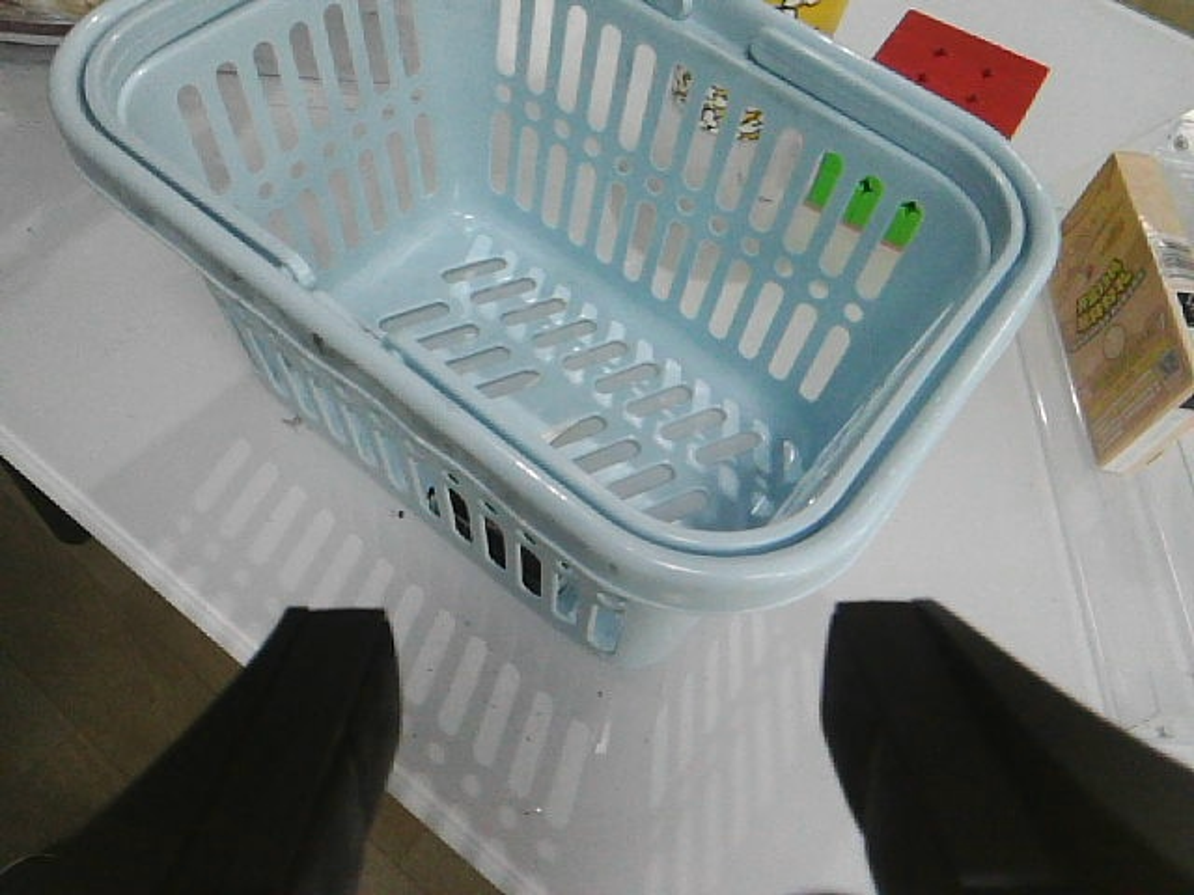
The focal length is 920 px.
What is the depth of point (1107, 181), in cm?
50.9
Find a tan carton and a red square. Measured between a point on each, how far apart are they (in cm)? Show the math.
Tan carton: pixel (1120, 308), depth ≈ 48.3 cm
Red square: pixel (961, 66), depth ≈ 52.7 cm
Offset across the image ≈ 15.8 cm
Depth offset = 52.7 - 48.3 = 4.4 cm
Straight-line distance = √(offset across the image² + depth offset²) = √(15.8² + 4.4²) = 16.4 cm
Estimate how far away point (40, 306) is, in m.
0.48
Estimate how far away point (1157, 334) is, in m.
0.45
